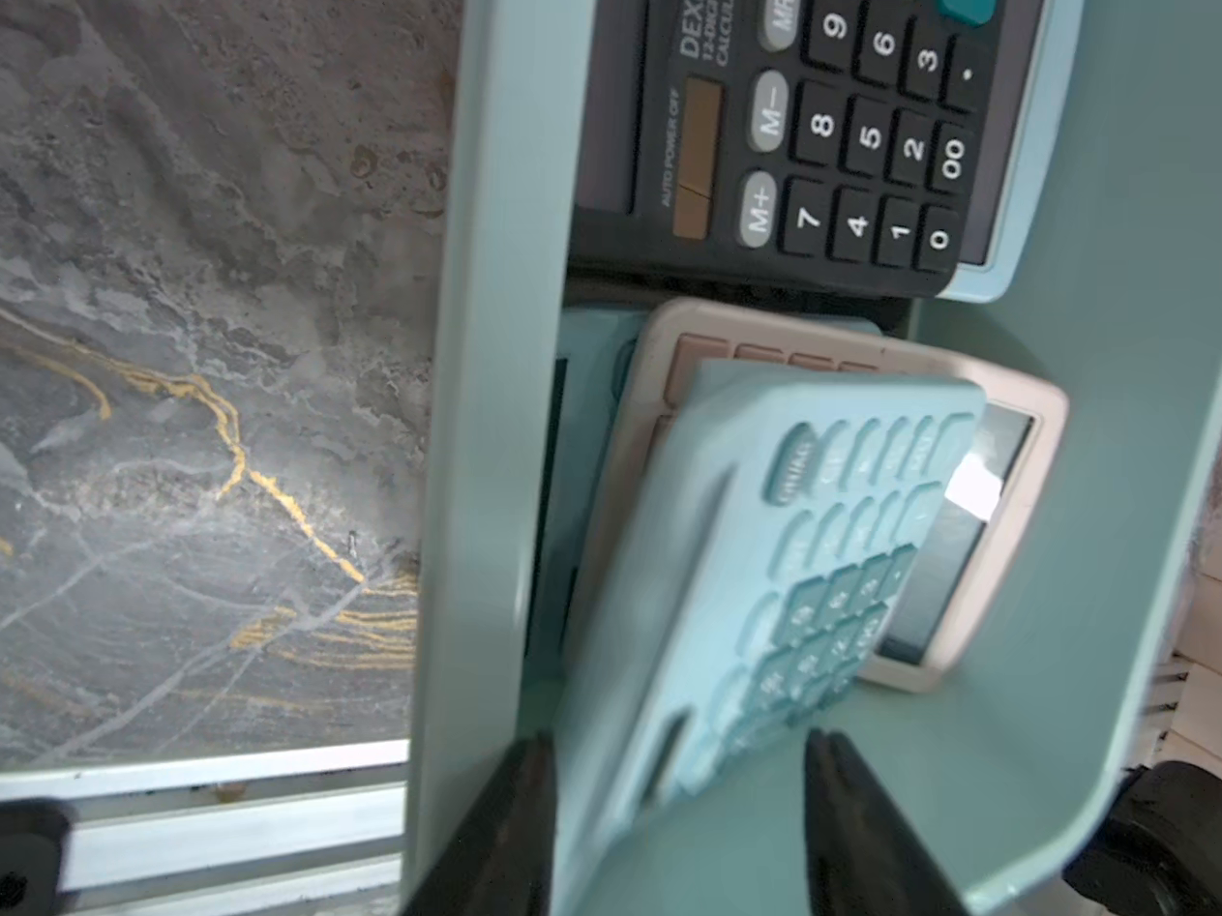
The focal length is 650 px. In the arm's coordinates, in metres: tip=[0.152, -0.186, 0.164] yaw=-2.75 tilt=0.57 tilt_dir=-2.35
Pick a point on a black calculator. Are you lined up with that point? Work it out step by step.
Black calculator: at (794, 44)
Going straight down, the gripper lands at: (645, 712)
Offset right in the picture ≈ 0.070 m
Offset up in the picture ≈ 0.107 m
Picture right, in the arm's axes = (cos(yaw), sin(yaw)) = (cos(-2.75), sin(-2.75)) = (-0.924, -0.382)
Picture up, in the arm's axes = (-sin(yaw), cos(yaw)) = (0.382, -0.924)
Move = offset right * picture right + offset up * picture up = 0.070 * (-0.924, -0.382) + 0.107 * (0.382, -0.924) = (-0.024, -0.126) m
Goal = tip + move = (0.152, -0.186) + (-0.024, -0.126) = (0.128, -0.312) m
Length of the move = sqrt((-0.024)^2 + (-0.126)^2) = 0.128 m
Lined up (within 0.02 m)? 0.128 >= 0.02, so no
